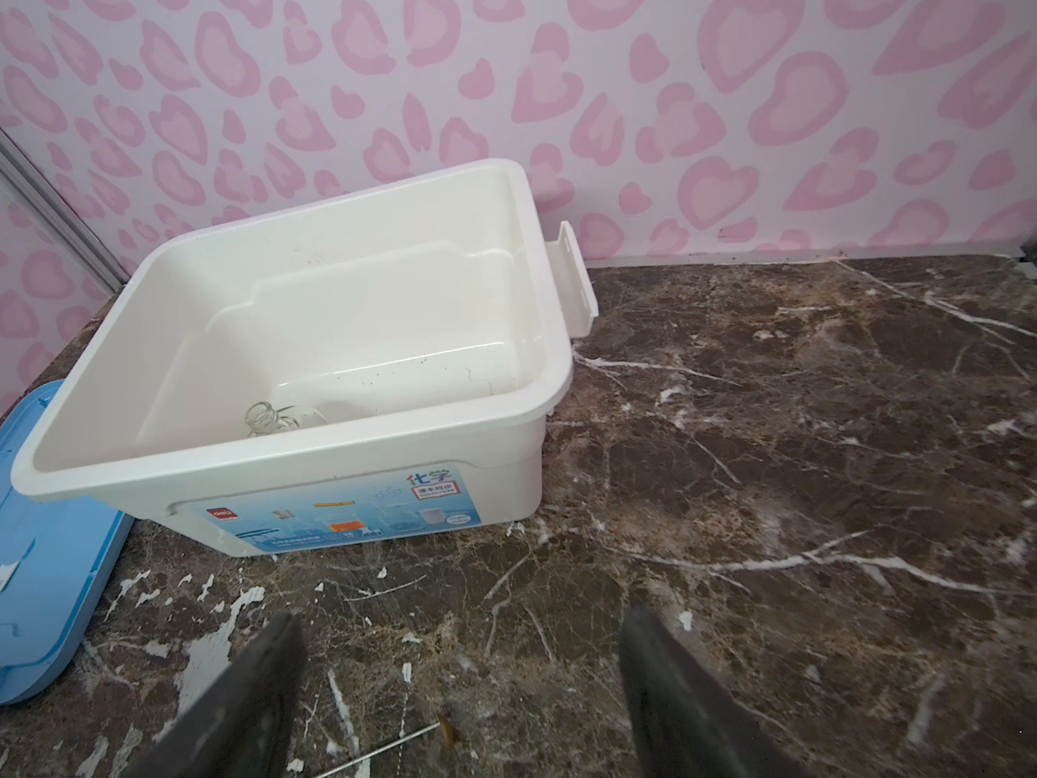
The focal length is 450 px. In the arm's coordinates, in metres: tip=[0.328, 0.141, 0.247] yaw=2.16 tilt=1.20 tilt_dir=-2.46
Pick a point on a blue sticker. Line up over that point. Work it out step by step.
Blue sticker: pixel (388, 505)
Where the gripper would land: (542, 740)
Error right in the image ≈ -0.084 m
Error up in the image ≈ 0.117 m
Image right, in the arm's axes = (cos(yaw), sin(yaw)) = (cos(2.16), sin(2.16)) = (-0.556, 0.831)
Image up, in the arm's axes = (-sin(yaw), cos(yaw)) = (-0.831, -0.556)
Move = error right · image right + error up · image up = -0.084 · (-0.556, 0.831) + 0.117 · (-0.831, -0.556) = (-0.051, -0.135) m
Goal = tip + move = (0.328, 0.141) + (-0.051, -0.135) = (0.277, 0.006) m
Distance to move = √((-0.051)² + (-0.135)²) = 0.144 m
Already lined up (within 0.02 m)? 0.144 ≥ 0.02, so no
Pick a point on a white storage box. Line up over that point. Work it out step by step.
White storage box: pixel (392, 305)
Where the gripper would land: (542, 740)
Error right in the image ≈ -0.098 m
Error up in the image ≈ 0.314 m
Image right, in the arm's axes = (cos(yaw), sin(yaw)) = (cos(2.16), sin(2.16)) = (-0.556, 0.831)
Image up, in the arm's axes = (-sin(yaw), cos(yaw)) = (-0.831, -0.556)
Move = error right · image right + error up · image up = -0.098 · (-0.556, 0.831) + 0.314 · (-0.831, -0.556) = (-0.206, -0.256) m
Goal = tip + move = (0.328, 0.141) + (-0.206, -0.256) = (0.122, -0.115) m
Distance to move = √((-0.206)² + (-0.256)²) = 0.329 m
Already lined up (within 0.02 m)? 0.329 ≥ 0.02, so no
